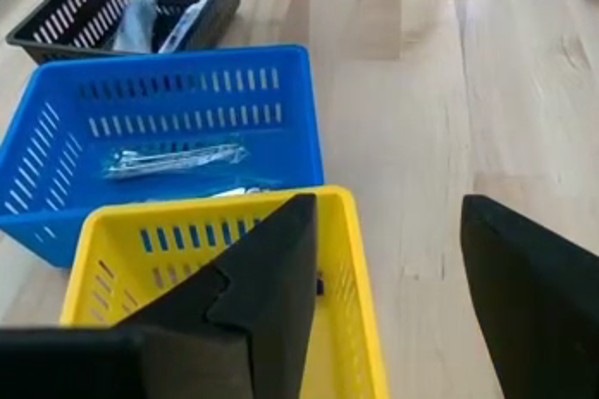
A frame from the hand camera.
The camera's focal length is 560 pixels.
Prompt: gripper pushed 16 cm where it points... still short of the blue basket located at column 167, row 104? (Y/N)
Response: Y

Prompt: Is the yellow bin located at column 121, row 277 inside 30 cm of the manipulator's finger tips? (Y/N)
Response: Y

Prompt: Left or right: where is the black basket located at column 67, row 30 relative to the jaws?
Response: left

Prompt: Along the approach direction, how far must the gripper still advance to reach the black basket located at column 67, row 30? Give it in cm.
Response: 28.3

Prompt: Would the gripper have to move left or right to meet the blue basket located at column 167, row 104?
Response: left

